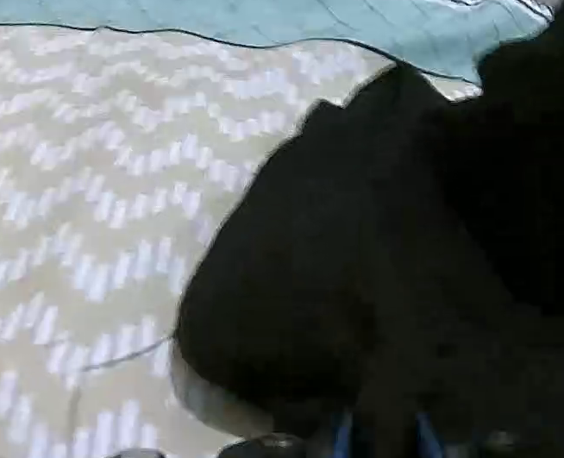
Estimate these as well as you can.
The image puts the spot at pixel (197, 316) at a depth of 6.9 in.
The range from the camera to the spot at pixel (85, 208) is 8.8 in.
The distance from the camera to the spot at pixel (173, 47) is 12.6 in.
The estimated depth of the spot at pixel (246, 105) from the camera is 11.2 in.
